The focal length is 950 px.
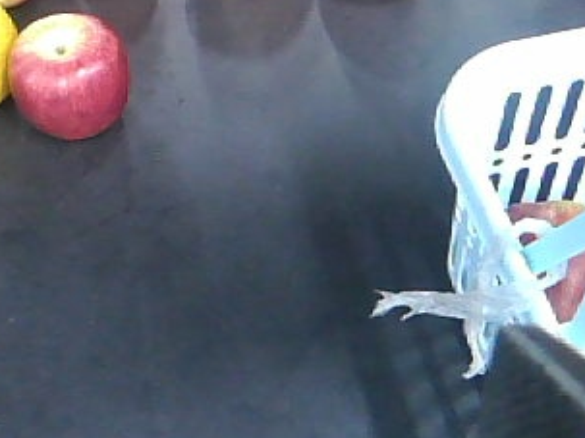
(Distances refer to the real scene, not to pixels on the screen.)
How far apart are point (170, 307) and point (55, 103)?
0.14 meters

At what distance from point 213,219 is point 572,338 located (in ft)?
0.85

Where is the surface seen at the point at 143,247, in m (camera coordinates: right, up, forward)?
(-0.090, -0.018, 0.574)

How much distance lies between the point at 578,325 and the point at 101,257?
29.3 cm

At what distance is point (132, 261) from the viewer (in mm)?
569

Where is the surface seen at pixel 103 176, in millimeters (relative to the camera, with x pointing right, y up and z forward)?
(-121, 27, 604)

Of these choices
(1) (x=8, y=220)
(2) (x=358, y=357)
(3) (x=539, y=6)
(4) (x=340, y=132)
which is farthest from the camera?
(3) (x=539, y=6)

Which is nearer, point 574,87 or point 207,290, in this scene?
point 207,290

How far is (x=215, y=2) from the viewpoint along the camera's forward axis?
2.278 ft

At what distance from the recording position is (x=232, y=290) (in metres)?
0.56

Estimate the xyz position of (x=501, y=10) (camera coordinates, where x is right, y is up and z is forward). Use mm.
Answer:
(147, 149, 692)

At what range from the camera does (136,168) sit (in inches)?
23.91

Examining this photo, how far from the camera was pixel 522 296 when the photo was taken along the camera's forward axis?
392 millimetres

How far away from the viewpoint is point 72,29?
58.2 cm

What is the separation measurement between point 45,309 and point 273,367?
0.14 metres

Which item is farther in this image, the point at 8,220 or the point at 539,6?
the point at 539,6

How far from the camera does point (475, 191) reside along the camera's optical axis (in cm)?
42.0

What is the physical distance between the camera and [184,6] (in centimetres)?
69.2

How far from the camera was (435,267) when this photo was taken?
1.885 ft

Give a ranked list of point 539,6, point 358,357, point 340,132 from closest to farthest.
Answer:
point 358,357 → point 340,132 → point 539,6

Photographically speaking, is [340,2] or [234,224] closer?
[234,224]

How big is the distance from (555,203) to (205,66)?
0.856 ft

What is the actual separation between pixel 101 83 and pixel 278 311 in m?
0.18
